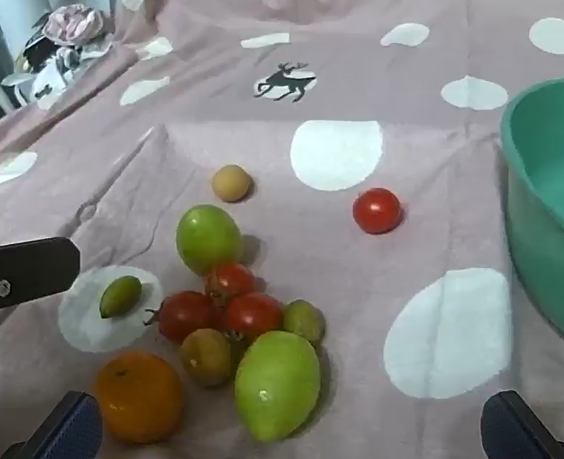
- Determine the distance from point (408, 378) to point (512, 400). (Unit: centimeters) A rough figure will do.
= 9
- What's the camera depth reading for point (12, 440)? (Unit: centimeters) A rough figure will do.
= 18
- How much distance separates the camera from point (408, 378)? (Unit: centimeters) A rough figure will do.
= 18
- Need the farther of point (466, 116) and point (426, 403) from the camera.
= point (466, 116)
